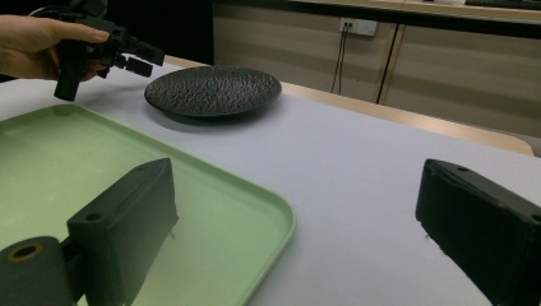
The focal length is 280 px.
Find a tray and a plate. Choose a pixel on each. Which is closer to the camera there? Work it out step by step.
Tray: pixel (65, 158), depth ≈ 29.8 cm
Plate: pixel (212, 89), depth ≈ 45.8 cm
Depths: 29.8 < 45.8
Closer to the camera: tray
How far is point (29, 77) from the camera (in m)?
0.360
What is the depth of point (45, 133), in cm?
33.9
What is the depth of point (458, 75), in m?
1.282
